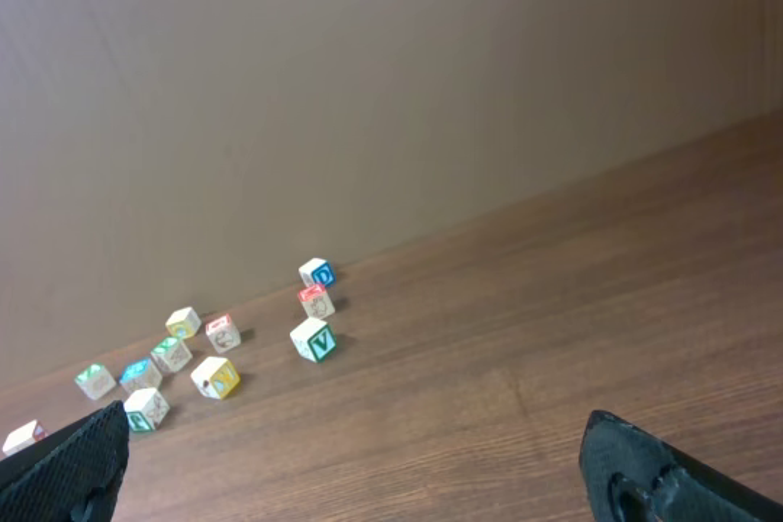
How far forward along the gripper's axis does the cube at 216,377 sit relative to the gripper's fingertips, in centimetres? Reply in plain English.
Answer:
To be level with the cube at 216,377, the gripper must still advance 29.8cm.
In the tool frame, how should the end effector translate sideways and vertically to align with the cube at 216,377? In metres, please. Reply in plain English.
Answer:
The sideways and vertical offset from the gripper's axis to the cube at 216,377 is 0.138m to the left and 0.226m down.
